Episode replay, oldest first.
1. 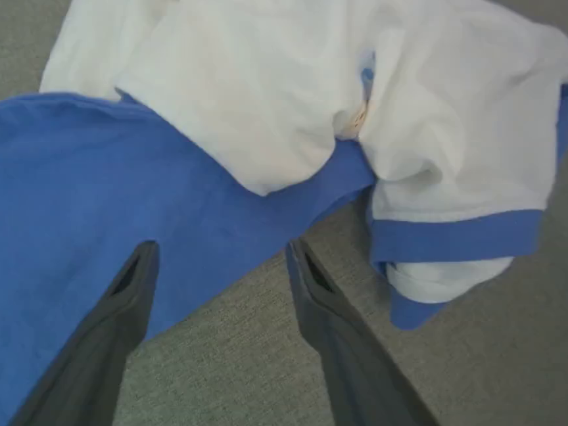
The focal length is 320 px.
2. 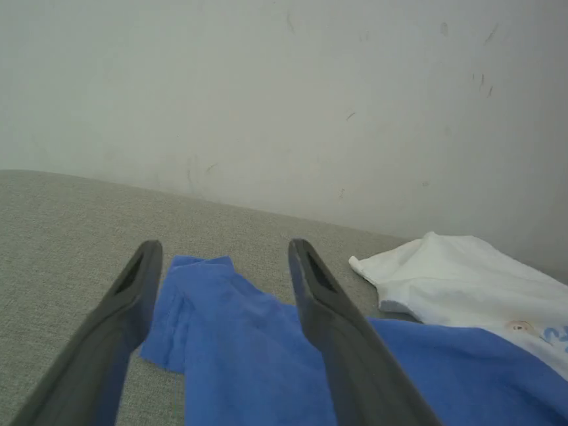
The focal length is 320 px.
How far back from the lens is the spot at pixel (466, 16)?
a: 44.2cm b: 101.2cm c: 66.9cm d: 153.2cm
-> a: 44.2cm
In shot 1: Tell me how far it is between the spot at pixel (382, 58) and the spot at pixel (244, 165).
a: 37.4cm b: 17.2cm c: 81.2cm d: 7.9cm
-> d: 7.9cm
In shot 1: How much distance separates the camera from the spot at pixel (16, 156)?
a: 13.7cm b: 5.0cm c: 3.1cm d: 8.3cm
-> a: 13.7cm
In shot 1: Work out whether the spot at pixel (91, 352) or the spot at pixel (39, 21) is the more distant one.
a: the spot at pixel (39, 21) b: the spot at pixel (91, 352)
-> a: the spot at pixel (39, 21)
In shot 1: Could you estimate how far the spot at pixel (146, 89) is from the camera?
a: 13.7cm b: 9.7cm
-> a: 13.7cm
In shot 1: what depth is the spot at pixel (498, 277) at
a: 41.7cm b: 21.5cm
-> b: 21.5cm
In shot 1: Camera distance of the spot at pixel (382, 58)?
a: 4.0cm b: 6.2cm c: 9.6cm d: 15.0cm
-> d: 15.0cm
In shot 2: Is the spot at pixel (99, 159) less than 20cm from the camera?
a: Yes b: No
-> b: No
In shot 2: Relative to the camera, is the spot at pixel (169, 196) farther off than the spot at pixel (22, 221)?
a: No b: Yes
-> b: Yes
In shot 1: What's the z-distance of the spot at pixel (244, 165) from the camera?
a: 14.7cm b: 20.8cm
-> a: 14.7cm
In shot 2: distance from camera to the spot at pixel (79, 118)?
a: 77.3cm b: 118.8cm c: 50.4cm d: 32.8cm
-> c: 50.4cm
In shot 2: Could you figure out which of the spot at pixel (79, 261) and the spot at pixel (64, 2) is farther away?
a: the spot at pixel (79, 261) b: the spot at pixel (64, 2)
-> b: the spot at pixel (64, 2)
